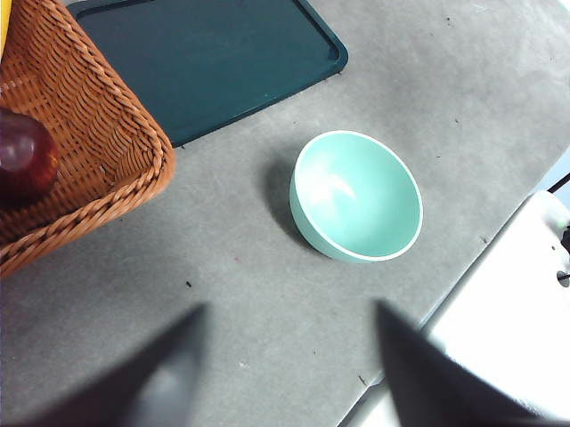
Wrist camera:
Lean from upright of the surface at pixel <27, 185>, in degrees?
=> 13°
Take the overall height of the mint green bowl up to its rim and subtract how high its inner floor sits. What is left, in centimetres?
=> 5.4 centimetres
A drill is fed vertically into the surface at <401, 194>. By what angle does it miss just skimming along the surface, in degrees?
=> 18°
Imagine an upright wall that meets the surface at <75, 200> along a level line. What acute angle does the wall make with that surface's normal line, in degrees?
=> 1°
